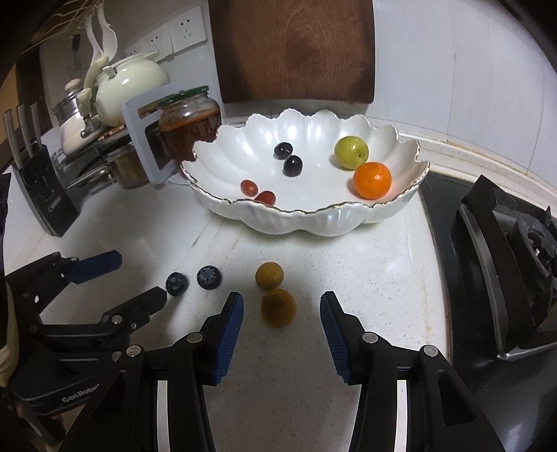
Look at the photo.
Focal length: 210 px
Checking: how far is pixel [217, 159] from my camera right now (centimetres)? Approximately 27.3 cm.
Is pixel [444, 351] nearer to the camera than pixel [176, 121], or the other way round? pixel [444, 351]
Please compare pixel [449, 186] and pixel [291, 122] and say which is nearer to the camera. The nearer one is pixel [449, 186].
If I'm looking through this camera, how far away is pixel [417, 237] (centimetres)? About 19.6 cm.
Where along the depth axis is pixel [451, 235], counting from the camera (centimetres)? Close to 18.8 cm.
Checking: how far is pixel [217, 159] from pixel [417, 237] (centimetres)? I get 26.9 cm.
